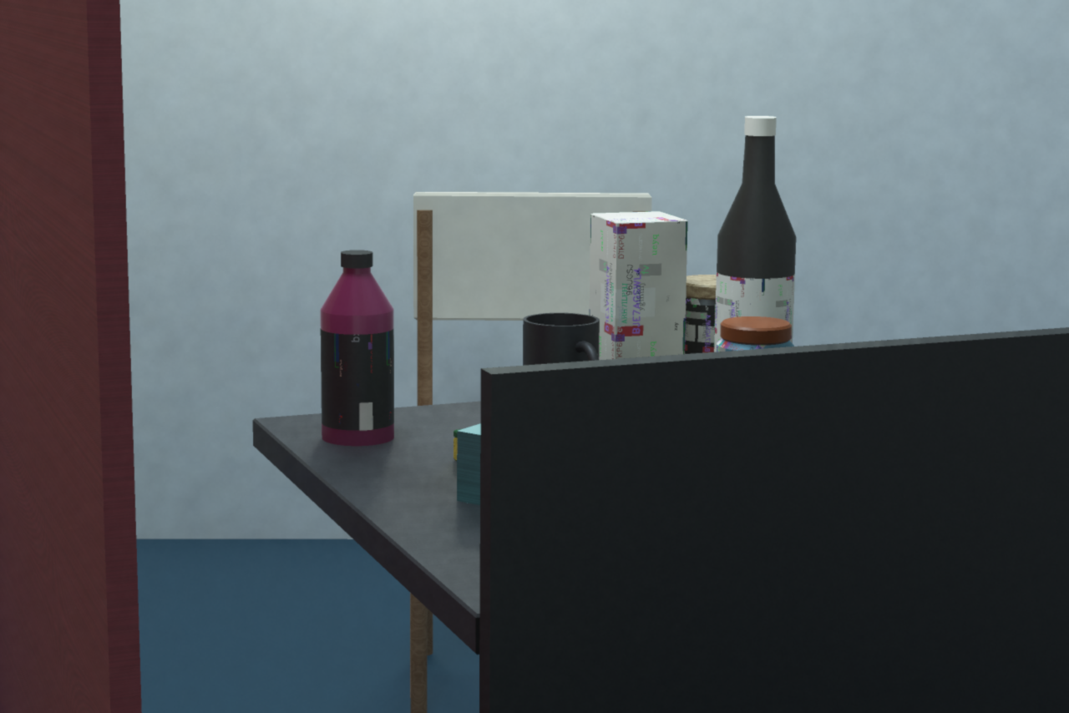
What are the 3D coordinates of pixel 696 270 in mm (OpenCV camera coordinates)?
(348, -184, 4245)

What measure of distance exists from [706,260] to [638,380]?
2949 mm

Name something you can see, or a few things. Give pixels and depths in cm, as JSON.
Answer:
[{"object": "bottle", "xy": [357, 357], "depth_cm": 182.3}]

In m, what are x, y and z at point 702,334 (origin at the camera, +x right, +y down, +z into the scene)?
(0.171, -0.022, 1.999)

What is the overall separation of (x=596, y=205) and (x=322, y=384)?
1.681 m

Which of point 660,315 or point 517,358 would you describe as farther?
point 517,358

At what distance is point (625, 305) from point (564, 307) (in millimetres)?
1578

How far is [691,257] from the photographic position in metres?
4.239

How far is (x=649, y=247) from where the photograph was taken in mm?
1928

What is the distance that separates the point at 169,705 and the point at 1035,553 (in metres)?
2.188

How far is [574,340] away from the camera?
1860 millimetres

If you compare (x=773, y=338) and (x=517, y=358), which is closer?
(x=773, y=338)

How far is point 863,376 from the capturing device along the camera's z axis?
1.382 meters

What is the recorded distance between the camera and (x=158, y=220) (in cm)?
419.4

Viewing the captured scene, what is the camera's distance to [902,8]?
414.8 cm

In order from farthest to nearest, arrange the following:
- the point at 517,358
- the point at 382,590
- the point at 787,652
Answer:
the point at 517,358 → the point at 382,590 → the point at 787,652

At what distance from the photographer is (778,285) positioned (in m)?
1.890

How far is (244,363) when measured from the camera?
167.67 inches
